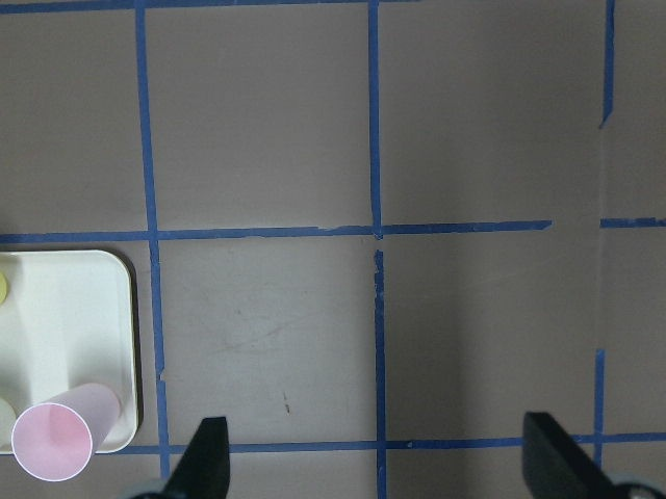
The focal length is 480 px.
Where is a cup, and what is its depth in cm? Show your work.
Pixel: (58, 431)
Opposite edges: (52, 397), (84, 467)
Apparent span = sqrt((84 - 52)**2 + (467 - 397)**2) = 77 px
Actual span ~ 7.3 cm
Distance from the camera = focal length * actual span / apparent span = 480 * 7.3 / 77 = 45.5 cm
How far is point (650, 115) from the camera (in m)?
0.505
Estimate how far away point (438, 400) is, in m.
0.532
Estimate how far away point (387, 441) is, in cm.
53.7
